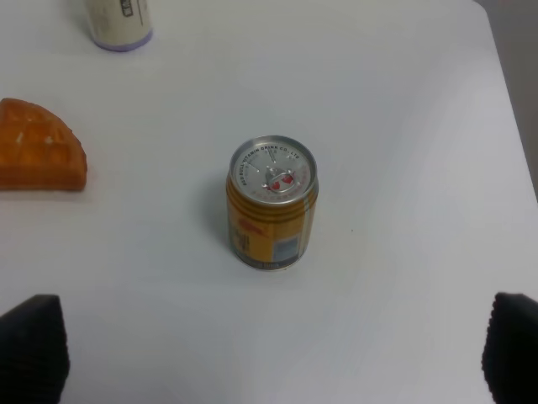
Quick check: fingertips to the waffle seen at 42,155, along the approach axis, how far?
Answer: Looks like 29.8 centimeters.
The waffle seen at 42,155 sideways from the fingers: how far?
Answer: Roughly 17.4 centimeters left.
